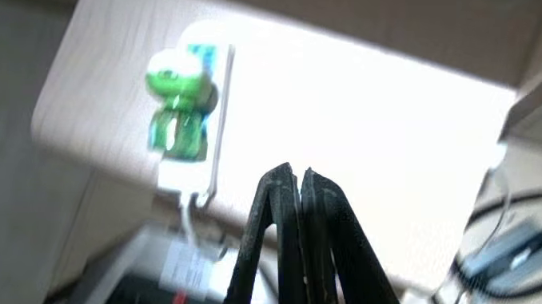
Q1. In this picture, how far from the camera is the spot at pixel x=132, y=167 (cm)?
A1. 55.9 cm

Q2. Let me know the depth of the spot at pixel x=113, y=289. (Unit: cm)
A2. 110.5 cm

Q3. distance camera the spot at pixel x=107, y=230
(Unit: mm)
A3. 1367 mm

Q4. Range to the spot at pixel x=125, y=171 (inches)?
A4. 22.0 in

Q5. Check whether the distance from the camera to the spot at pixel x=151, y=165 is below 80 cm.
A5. Yes

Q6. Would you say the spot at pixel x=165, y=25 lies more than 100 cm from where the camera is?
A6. No

